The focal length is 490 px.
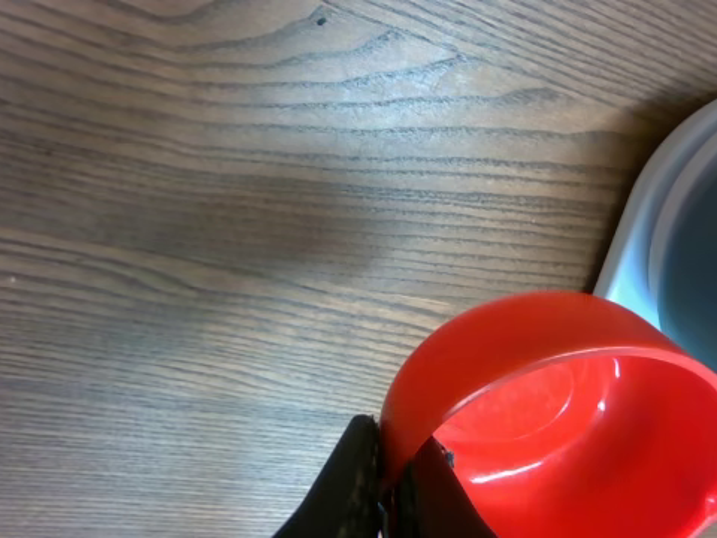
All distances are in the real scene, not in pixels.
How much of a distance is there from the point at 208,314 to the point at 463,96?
6.23 inches

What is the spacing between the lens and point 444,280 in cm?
25.2

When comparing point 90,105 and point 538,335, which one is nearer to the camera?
point 538,335

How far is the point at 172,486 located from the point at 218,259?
129mm

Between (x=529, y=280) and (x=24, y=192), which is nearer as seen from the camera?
(x=24, y=192)

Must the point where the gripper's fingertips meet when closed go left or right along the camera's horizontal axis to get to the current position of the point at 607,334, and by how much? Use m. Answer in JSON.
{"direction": "right", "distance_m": 0.035}

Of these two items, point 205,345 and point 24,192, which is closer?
point 24,192

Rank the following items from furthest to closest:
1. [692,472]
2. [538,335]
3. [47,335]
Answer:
[47,335], [692,472], [538,335]

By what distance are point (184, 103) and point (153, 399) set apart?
0.141m

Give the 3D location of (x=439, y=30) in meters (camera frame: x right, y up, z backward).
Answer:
(0.036, 0.106, -0.213)

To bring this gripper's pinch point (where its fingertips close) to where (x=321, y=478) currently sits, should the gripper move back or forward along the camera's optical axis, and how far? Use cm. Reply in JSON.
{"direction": "back", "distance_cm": 2.6}

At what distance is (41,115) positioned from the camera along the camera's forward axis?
19.9 centimetres

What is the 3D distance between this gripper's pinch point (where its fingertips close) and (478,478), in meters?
0.035

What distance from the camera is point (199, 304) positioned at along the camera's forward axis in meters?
0.234

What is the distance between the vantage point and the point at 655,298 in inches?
9.10

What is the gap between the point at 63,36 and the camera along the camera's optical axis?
0.629 ft

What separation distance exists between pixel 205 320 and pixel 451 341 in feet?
0.575

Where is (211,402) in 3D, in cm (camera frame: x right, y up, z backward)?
(-7.4, -6.8, -25.1)

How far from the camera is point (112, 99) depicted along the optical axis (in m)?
0.201

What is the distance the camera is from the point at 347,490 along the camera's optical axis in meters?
0.065

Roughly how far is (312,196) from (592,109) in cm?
14.7

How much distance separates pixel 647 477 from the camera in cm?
10.9

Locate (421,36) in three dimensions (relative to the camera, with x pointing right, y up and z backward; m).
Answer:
(0.028, 0.103, -0.212)

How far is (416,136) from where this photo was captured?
0.741ft

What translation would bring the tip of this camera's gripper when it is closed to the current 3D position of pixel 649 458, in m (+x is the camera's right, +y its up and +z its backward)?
(0.062, -0.011, -0.014)

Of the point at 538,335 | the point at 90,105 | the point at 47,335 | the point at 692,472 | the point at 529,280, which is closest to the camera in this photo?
the point at 538,335

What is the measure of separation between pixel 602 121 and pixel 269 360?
0.209 metres
